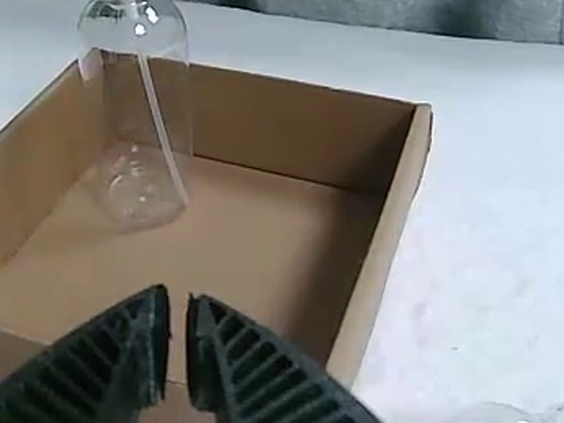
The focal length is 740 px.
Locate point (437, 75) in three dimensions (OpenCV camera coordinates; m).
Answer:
(0.080, -0.071, 0.395)

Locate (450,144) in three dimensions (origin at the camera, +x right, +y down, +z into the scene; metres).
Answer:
(0.078, -0.031, 0.353)

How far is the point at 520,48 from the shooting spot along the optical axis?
1.358 feet

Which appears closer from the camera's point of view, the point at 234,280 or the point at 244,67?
the point at 234,280

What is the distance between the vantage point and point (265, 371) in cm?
11.2

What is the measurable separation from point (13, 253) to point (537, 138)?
0.242 meters

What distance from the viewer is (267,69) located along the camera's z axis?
40.5 cm

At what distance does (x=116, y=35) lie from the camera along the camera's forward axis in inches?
10.12

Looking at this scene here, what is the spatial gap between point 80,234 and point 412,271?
0.135 m

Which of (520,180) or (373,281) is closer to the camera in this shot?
(373,281)

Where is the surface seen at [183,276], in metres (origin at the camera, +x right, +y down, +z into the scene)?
(-0.038, 0.026, 0.285)

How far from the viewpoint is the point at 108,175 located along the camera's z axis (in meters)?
0.322

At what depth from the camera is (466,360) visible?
0.261 meters

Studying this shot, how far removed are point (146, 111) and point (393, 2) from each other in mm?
195

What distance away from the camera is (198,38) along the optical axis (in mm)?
430

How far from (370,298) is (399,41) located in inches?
9.08

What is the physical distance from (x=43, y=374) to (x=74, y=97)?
211mm

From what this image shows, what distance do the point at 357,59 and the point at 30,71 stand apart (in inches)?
7.23

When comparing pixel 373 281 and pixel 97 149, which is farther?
pixel 97 149

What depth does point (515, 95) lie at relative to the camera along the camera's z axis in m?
0.383

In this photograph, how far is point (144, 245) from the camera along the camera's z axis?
0.297m
